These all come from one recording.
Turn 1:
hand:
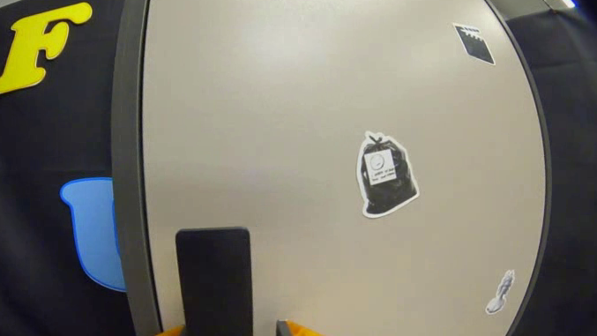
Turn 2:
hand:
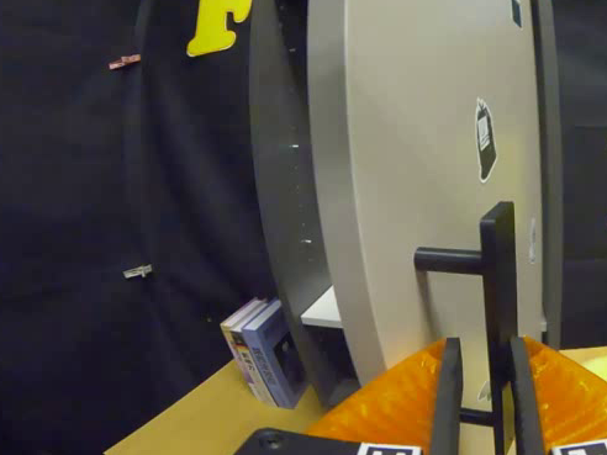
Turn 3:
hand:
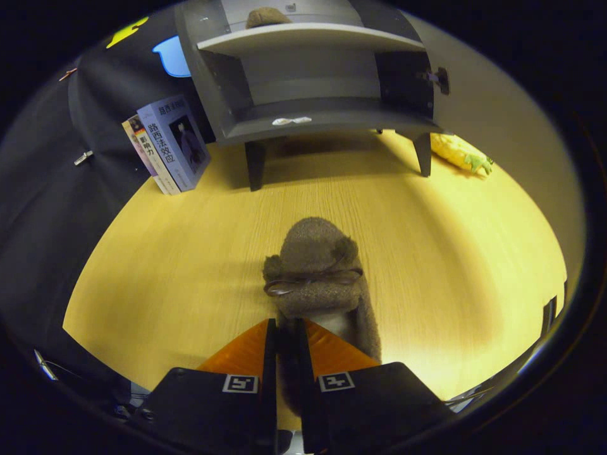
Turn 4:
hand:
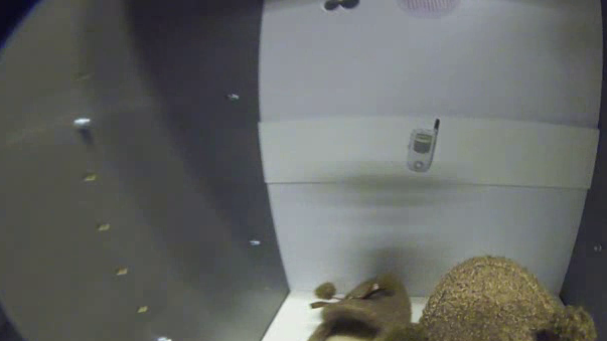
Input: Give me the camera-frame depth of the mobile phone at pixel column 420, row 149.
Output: 30.3 cm
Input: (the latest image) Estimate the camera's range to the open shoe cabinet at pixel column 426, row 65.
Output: 28.5 cm
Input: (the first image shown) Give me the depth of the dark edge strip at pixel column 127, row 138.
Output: 13.4 cm
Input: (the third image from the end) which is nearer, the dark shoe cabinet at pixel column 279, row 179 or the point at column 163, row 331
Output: The dark shoe cabinet at pixel column 279, row 179
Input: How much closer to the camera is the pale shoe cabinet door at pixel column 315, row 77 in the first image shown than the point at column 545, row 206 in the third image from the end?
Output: 22.1 cm
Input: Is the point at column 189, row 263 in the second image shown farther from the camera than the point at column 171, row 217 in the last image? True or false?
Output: True
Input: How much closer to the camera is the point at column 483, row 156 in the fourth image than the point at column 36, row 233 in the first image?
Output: 18.0 cm
